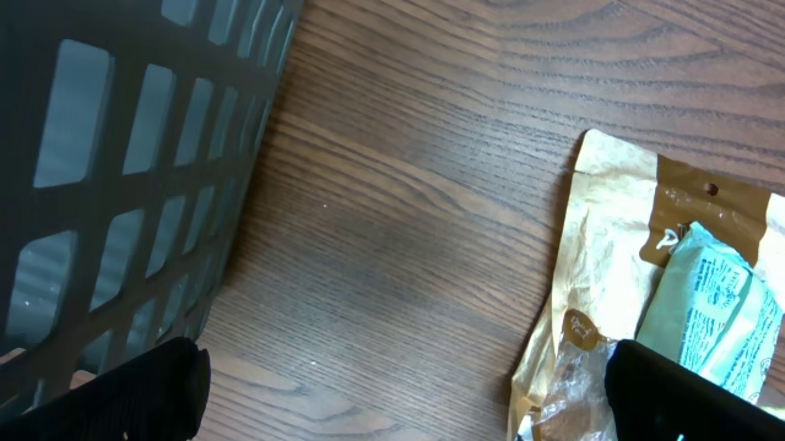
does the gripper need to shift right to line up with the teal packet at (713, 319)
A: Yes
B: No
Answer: A
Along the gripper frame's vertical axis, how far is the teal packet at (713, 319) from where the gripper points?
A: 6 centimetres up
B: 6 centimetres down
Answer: B
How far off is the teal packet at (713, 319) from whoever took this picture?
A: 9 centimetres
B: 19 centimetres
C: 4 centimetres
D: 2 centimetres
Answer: B
